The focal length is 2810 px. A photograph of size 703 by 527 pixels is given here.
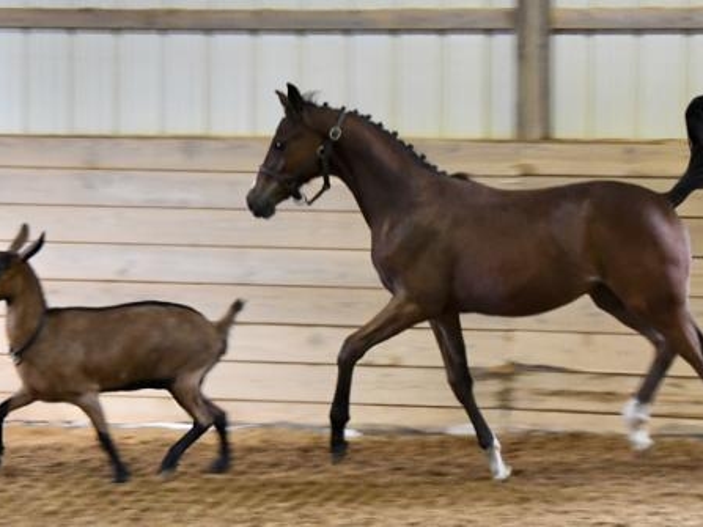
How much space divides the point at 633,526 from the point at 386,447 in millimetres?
3688

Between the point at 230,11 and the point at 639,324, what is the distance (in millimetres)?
3544

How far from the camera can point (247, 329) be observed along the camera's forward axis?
14679 mm

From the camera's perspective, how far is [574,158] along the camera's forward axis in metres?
14.2

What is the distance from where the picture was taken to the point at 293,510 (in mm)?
10714

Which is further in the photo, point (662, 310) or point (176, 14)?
point (176, 14)

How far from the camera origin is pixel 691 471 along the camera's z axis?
40.9 feet

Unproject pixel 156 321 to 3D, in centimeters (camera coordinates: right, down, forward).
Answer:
(-83, 25, 1203)

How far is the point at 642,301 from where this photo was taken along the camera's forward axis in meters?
11.6

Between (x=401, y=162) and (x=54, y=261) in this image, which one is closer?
(x=401, y=162)

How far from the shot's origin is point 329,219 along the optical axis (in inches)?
572

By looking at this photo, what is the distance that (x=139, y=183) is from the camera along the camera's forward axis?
48.7ft

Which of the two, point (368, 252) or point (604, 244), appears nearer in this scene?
point (604, 244)

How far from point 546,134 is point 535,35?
1.70 feet

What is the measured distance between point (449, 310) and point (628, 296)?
2.94 feet

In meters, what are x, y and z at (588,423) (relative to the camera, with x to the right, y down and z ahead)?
(1.19, 0.81, 14.12)

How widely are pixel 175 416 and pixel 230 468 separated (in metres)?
2.37

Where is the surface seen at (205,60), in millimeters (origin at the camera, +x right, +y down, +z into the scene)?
(-788, -1093, 15150)

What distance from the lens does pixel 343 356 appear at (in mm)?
11681

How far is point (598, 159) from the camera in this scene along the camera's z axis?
1416 centimetres

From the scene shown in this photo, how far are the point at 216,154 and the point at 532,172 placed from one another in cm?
172
